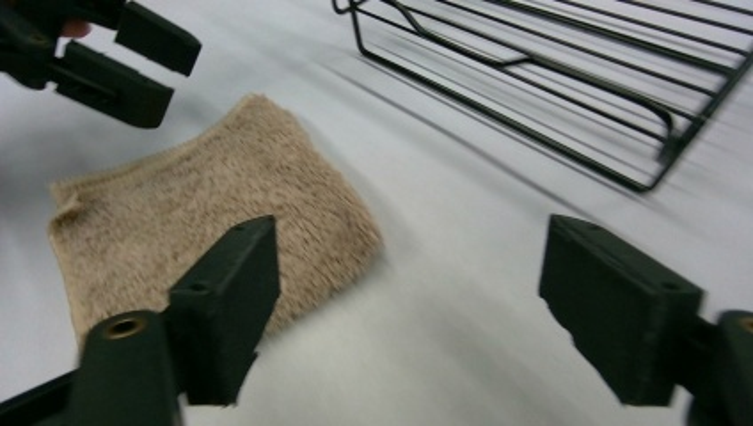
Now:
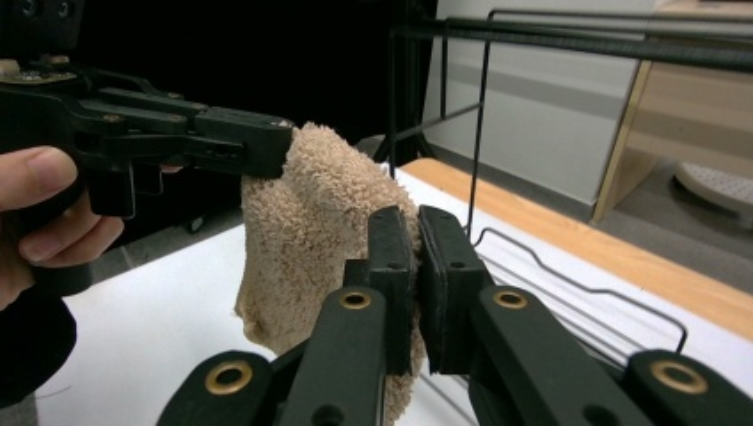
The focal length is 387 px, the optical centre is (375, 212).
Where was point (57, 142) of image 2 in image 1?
moved
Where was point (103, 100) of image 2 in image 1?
moved
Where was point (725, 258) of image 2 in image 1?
out of view
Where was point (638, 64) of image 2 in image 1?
out of view
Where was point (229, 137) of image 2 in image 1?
moved
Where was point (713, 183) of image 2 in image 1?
out of view
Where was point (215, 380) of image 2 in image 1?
on the gripper
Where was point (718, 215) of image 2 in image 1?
out of view
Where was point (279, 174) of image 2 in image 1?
moved
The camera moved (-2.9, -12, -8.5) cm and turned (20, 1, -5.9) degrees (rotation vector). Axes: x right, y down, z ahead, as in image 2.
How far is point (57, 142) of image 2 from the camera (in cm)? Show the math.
In image 1: it moved, so can't triangulate
Depth ≈ 14.2 cm
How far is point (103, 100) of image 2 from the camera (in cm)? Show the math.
In image 1: it moved, so can't triangulate
Depth ≈ 17.5 cm
